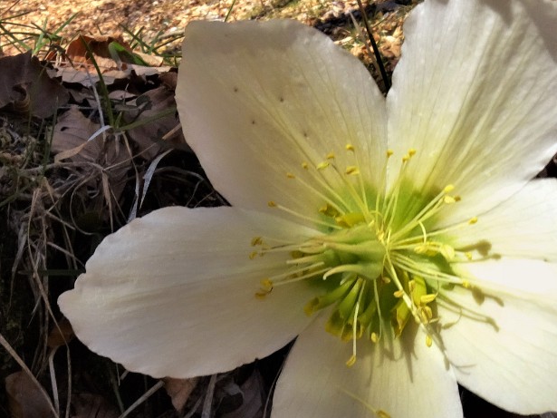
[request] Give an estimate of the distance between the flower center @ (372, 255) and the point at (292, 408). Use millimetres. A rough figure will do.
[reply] 22 mm
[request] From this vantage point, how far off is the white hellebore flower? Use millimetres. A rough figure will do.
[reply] 121 mm
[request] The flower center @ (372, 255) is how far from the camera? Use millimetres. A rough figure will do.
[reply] 121 mm
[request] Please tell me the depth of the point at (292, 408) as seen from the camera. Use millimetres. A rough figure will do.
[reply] 114 mm
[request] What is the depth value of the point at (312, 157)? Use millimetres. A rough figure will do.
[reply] 123 mm
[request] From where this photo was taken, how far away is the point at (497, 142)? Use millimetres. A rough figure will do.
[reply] 118 mm
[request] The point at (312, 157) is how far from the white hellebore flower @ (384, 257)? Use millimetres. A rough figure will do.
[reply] 16 mm
